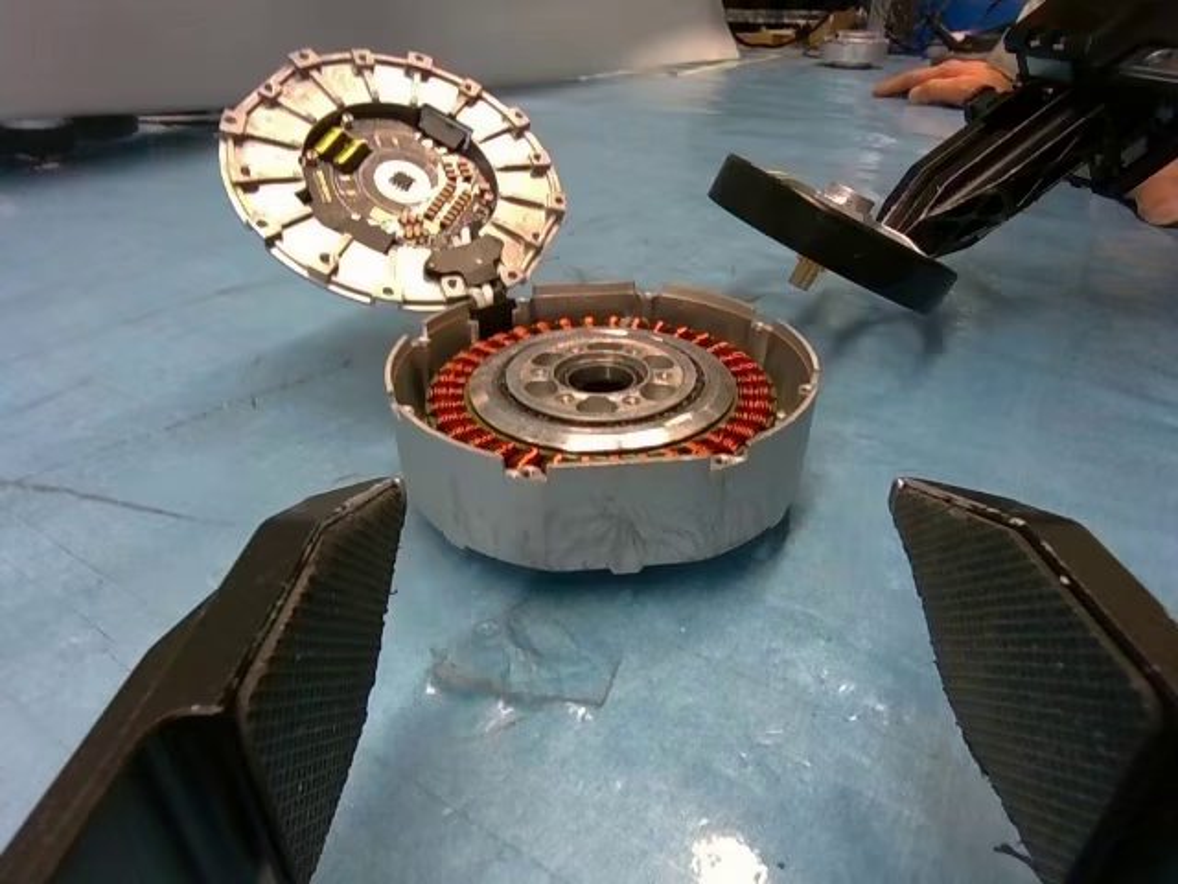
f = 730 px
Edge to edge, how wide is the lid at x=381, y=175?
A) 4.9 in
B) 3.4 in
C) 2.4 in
B
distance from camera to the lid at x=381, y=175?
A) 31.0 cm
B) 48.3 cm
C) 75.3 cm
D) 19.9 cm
D
